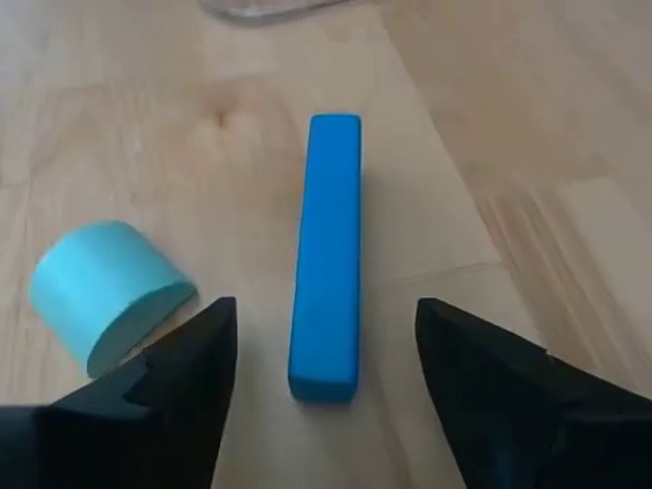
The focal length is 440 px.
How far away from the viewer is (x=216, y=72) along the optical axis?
0.555 ft

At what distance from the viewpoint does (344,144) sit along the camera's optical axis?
0.393 ft

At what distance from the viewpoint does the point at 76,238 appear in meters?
0.111

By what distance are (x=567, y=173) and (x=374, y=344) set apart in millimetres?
87

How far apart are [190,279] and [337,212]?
4.8 centimetres

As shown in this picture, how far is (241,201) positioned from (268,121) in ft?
0.117

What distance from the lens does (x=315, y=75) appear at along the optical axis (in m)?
0.170

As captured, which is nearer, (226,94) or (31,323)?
(31,323)

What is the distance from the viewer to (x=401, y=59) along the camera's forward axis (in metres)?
0.175

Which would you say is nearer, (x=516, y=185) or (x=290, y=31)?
(x=516, y=185)

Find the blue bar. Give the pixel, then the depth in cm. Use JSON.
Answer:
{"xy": [329, 254], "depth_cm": 10.5}

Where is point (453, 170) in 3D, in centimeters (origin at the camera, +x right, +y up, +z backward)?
(4.1, 2.4, -14.8)

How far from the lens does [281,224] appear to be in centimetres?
13.6

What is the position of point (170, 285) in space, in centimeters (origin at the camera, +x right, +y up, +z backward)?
(-4.1, -1.1, -11.1)

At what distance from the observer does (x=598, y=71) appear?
173 millimetres

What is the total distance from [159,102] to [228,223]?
0.204 feet

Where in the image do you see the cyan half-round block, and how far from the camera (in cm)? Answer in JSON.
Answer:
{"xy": [106, 294], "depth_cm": 10.4}

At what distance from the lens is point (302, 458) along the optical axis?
104 millimetres
